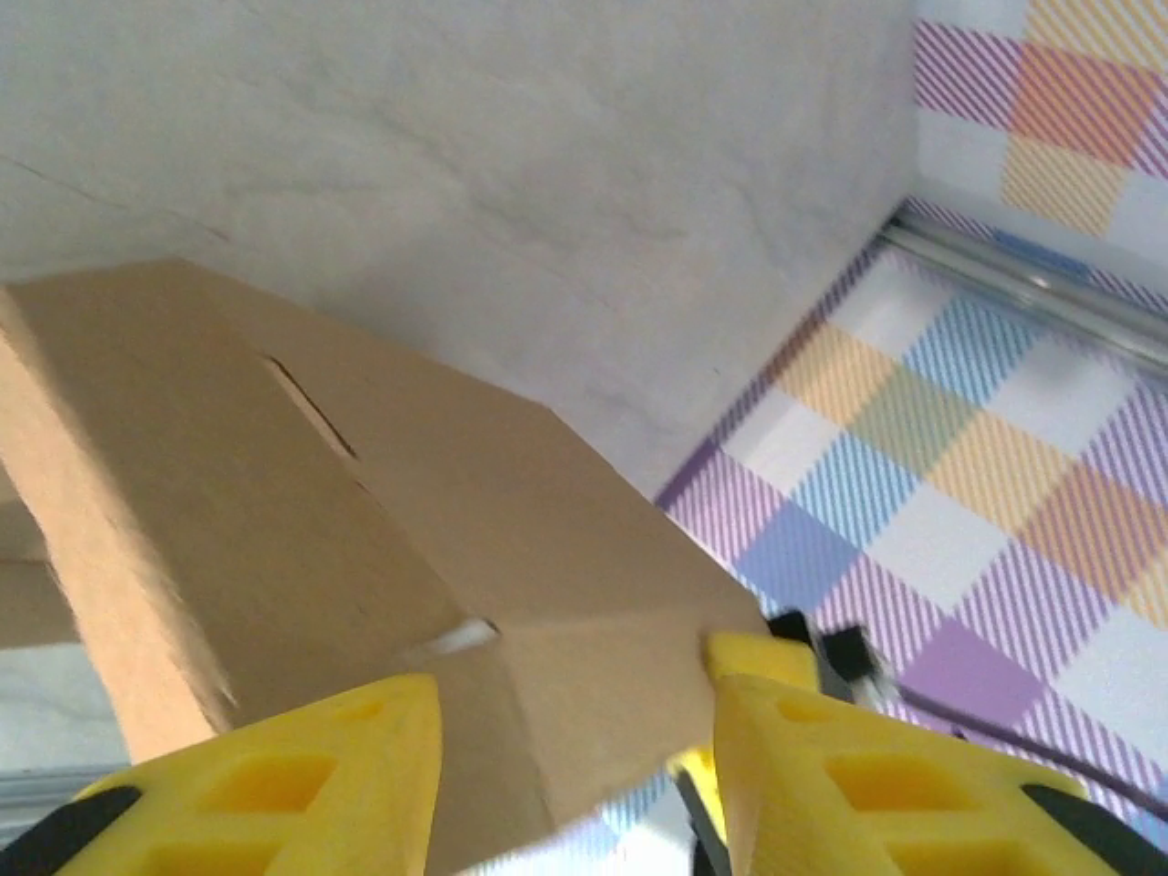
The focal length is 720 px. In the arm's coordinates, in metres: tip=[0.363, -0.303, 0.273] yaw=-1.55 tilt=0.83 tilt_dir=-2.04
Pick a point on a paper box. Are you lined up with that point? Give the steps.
Paper box: at (289, 511)
Going straight down, the gripper lands at: (6, 133)
Offset right in the image ≈ -0.006 m (as if seen from straight overhead; perspective puts the point's pixel right of the landing spot)
Offset up in the image ≈ -0.024 m
Image right, in the arm's axes = (cos(yaw), sin(yaw)) = (cos(-1.55), sin(-1.55)) = (0.021, -1.000)
Image up, in the arm's axes = (-sin(yaw), cos(yaw)) = (1.000, 0.021)
Move = offset right × image right + offset up × image up = -0.006 × (0.021, -1.000) + (-0.024) × (1.000, 0.021) = (-0.024, 0.005) m
Target = tip + move = (0.363, -0.303) + (-0.024, 0.005) = (0.339, -0.298) m
Distance to move = √((-0.024)² + 0.005²) = 0.025 m
Lined up (within 0.02 m)? 0.025 ≥ 0.02, so no
